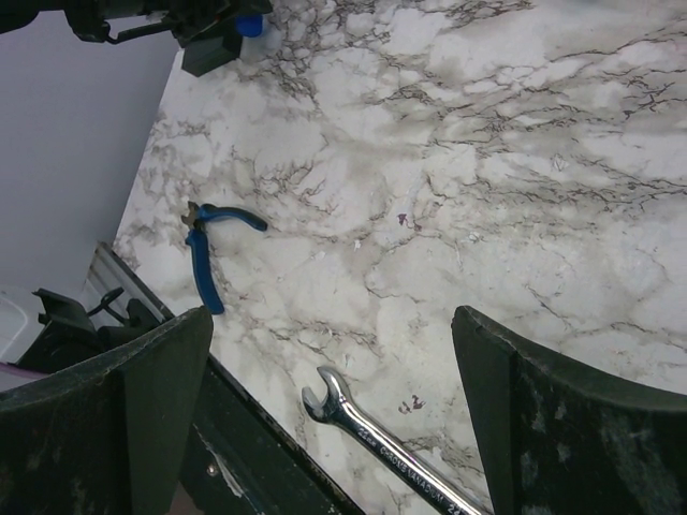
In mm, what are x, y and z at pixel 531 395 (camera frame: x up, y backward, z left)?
(-28, -85, -38)

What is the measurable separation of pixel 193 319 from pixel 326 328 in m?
0.230

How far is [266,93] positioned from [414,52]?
0.637ft

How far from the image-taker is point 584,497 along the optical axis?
7.0cm

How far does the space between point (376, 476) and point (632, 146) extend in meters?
0.271

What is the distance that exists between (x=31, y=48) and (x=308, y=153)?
464 millimetres

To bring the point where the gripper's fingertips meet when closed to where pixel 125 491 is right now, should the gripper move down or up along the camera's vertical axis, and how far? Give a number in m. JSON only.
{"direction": "down", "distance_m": 0.031}

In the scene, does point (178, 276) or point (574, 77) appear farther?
point (178, 276)

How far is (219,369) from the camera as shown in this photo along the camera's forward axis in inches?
17.57

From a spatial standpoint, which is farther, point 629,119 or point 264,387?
point 264,387

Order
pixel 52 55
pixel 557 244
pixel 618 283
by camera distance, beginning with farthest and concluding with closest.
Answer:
pixel 52 55 → pixel 557 244 → pixel 618 283

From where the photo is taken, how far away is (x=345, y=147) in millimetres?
379

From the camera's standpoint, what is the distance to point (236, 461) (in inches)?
15.78

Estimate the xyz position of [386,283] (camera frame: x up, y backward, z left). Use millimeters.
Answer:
(-18, -326, -31)

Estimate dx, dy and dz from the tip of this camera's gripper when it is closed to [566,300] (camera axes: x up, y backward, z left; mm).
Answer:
(-4, -94, -133)

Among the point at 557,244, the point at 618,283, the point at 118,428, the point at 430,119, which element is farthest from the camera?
the point at 430,119

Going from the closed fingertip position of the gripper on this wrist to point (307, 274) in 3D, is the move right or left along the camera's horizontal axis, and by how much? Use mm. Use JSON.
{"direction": "left", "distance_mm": 30}

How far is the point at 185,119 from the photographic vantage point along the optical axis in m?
0.589

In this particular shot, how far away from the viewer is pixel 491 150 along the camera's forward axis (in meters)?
0.288

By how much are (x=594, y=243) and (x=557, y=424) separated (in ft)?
0.649

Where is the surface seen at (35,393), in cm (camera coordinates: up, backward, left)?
(-2.5, -7.7, 5.8)

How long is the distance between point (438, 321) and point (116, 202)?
0.636 meters

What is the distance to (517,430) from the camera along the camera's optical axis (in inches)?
3.64

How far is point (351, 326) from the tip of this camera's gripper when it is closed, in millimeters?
195

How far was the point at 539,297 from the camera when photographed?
0.253 m

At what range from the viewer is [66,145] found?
634 millimetres

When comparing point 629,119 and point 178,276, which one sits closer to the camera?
point 629,119
